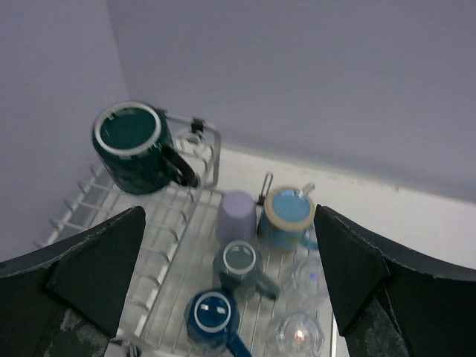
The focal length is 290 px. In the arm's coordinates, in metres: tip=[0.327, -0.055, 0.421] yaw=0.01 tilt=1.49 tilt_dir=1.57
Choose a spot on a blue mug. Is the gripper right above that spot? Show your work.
Blue mug: pixel (212, 314)
Going straight down, the gripper lands at: (220, 327)
Offset right in the picture ≈ -0.012 m
Offset up in the picture ≈ 0.015 m
Picture right, in the arm's axes = (cos(yaw), sin(yaw)) = (cos(0.01), sin(0.01)) = (1.000, 0.010)
Picture up, in the arm's axes = (-sin(yaw), cos(yaw)) = (-0.010, 1.000)
Move = offset right × picture right + offset up × picture up = -0.012 × (1.000, 0.010) + 0.015 × (-0.010, 1.000) = (-0.012, 0.015) m
Goal = tip + move = (0.327, -0.055) + (-0.012, 0.015) = (0.315, -0.040) m
Length of the move = √((-0.012)² + 0.015²) = 0.019 m
Lined up (within 0.02 m)? 0.019 < 0.02, so yes
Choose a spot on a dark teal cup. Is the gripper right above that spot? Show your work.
Dark teal cup: pixel (132, 143)
Going straight down, the gripper lands at: (220, 327)
Offset right in the picture ≈ -0.101 m
Offset up in the picture ≈ 0.146 m
Picture right, in the arm's axes = (cos(yaw), sin(yaw)) = (cos(0.01), sin(0.01)) = (1.000, 0.010)
Picture up, in the arm's axes = (-sin(yaw), cos(yaw)) = (-0.010, 1.000)
Move = offset right × picture right + offset up × picture up = -0.101 × (1.000, 0.010) + 0.146 × (-0.010, 1.000) = (-0.102, 0.145) m
Goal = tip + move = (0.327, -0.055) + (-0.102, 0.145) = (0.225, 0.090) m
Length of the move = √((-0.102)² + 0.145²) = 0.177 m
Lined up (within 0.02 m)? 0.177 ≥ 0.02, so no
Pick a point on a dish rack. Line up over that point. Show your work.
Dish rack: pixel (172, 271)
Going straight down, the gripper lands at: (220, 327)
Offset right in the picture ≈ -0.095 m
Offset up in the picture ≈ 0.125 m
Picture right, in the arm's axes = (cos(yaw), sin(yaw)) = (cos(0.01), sin(0.01)) = (1.000, 0.010)
Picture up, in the arm's axes = (-sin(yaw), cos(yaw)) = (-0.010, 1.000)
Move = offset right × picture right + offset up × picture up = -0.095 × (1.000, 0.010) + 0.125 × (-0.010, 1.000) = (-0.096, 0.124) m
Goal = tip + move = (0.327, -0.055) + (-0.096, 0.124) = (0.231, 0.069) m
Length of the move = √((-0.096)² + 0.124²) = 0.157 m
Lined up before moving (within 0.02 m)? 0.157 ≥ 0.02, so no
